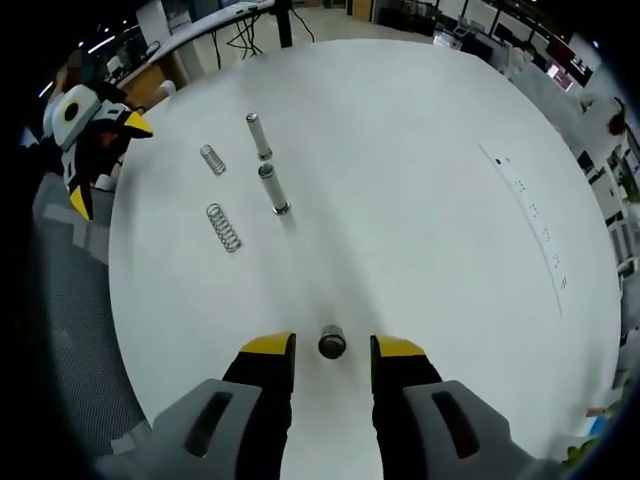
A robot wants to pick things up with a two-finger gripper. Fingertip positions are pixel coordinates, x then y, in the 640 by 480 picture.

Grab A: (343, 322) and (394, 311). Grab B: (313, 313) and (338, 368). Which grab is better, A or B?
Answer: B

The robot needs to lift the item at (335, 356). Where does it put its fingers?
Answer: [[305, 341], [358, 336]]

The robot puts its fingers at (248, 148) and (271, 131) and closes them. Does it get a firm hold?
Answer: Yes

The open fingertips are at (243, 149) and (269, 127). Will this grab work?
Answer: Yes

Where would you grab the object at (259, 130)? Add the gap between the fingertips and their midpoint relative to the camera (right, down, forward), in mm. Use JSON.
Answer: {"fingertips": [[235, 140], [285, 136]], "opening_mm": 56, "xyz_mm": [-70, -108, 188]}

